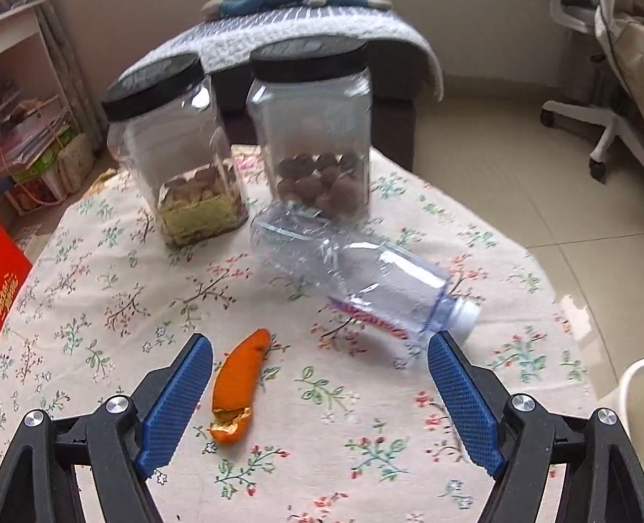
greater camera distance (the point at (443, 134), the point at (185, 338)): The point at (443, 134)
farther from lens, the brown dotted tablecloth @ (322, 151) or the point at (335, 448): Can't see any brown dotted tablecloth
lens-to-point at (382, 449) distance: 18 cm
floral tablecloth (x, y): (127, 285)
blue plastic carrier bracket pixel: Blue plastic carrier bracket not found
the orange peel depth (from camera): 20 cm
